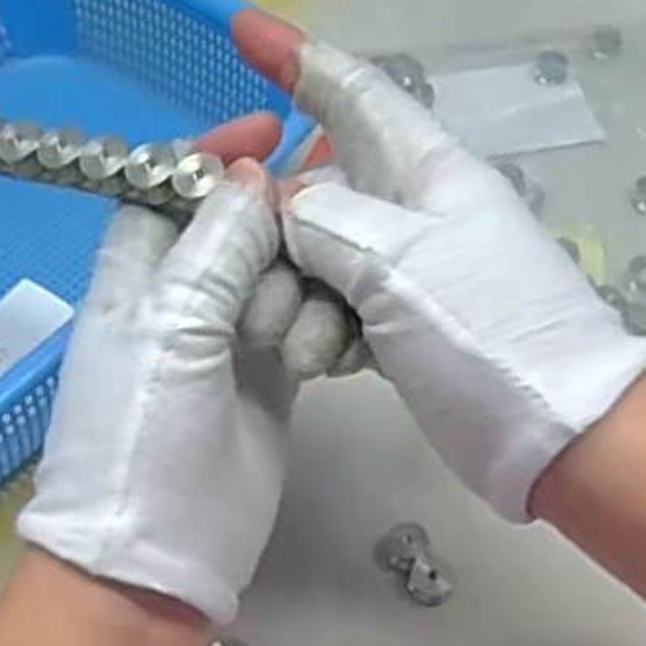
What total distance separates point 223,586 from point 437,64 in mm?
341

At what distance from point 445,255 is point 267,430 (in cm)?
8.1

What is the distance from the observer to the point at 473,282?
246 mm

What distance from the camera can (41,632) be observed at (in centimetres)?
25.1

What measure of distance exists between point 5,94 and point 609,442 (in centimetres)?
39.1

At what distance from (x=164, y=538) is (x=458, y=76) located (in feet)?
1.127

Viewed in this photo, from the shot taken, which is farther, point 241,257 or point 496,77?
point 496,77

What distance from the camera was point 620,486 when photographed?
0.246m

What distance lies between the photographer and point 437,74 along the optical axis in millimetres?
533

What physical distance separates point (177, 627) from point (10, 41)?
35.1cm

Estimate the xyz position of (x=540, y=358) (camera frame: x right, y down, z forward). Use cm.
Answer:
(4.7, 0.8, 24.2)

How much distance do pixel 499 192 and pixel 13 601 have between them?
153 millimetres

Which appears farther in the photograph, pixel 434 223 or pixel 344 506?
pixel 344 506

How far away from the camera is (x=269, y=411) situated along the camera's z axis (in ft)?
1.003

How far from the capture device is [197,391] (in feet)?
0.844

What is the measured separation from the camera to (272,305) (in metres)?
0.278

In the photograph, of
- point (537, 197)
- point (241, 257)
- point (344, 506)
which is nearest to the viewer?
point (241, 257)

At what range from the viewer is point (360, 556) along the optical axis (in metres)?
0.380

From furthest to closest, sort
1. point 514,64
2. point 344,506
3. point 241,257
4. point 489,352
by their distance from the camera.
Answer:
point 514,64
point 344,506
point 241,257
point 489,352

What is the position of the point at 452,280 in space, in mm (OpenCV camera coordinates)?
(29, -10, 246)

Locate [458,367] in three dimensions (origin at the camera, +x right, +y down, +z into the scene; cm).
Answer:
(3.0, 1.0, 24.6)

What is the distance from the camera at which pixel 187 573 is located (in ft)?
0.843

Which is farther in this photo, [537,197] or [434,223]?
[537,197]
